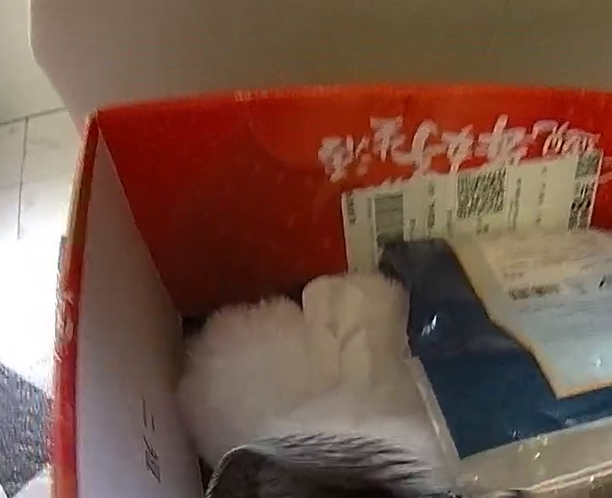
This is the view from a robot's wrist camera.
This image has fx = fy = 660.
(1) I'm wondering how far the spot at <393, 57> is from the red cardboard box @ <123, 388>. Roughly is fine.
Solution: 21 cm
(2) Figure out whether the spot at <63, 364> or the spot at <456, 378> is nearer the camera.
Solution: the spot at <63, 364>
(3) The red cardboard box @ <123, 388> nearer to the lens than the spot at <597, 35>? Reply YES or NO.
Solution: YES
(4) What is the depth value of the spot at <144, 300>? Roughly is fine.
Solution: 27 cm
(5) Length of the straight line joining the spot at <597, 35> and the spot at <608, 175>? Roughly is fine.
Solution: 8 cm
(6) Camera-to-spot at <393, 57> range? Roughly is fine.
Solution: 32 cm
